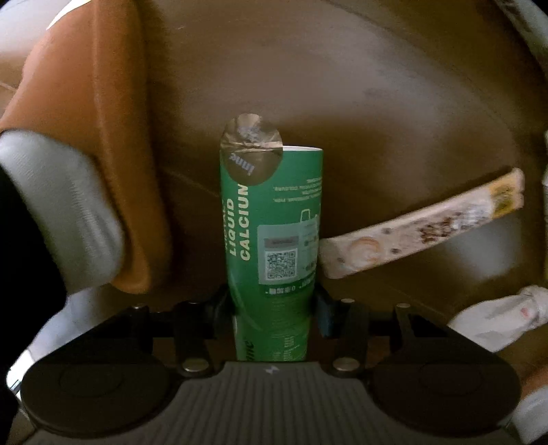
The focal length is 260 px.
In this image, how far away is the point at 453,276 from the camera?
0.145 meters

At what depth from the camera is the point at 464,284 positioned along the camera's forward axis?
0.146 meters

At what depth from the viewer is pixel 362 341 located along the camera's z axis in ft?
0.230

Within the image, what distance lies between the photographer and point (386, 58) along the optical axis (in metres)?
0.107

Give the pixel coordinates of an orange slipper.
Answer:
(89, 137)

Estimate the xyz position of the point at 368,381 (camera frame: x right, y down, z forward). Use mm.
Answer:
(25, 39, 53)

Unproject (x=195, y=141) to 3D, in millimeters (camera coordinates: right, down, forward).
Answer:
(-46, -53, 146)

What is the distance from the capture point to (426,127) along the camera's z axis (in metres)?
0.116

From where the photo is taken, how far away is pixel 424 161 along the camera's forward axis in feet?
0.408

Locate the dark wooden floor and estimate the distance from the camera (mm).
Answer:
(376, 103), 118 mm

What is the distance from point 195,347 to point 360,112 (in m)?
0.131

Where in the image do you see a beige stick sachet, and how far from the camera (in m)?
(421,229), 0.134 m

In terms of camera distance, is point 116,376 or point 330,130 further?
point 330,130

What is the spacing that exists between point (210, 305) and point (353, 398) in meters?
0.071

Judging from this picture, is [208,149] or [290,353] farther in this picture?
[208,149]

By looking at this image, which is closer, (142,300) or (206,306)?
(206,306)

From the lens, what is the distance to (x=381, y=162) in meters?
0.130

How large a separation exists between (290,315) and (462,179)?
12.8 cm

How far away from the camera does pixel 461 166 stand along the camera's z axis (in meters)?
0.119

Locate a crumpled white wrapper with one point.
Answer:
(503, 318)

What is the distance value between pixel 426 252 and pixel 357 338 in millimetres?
105
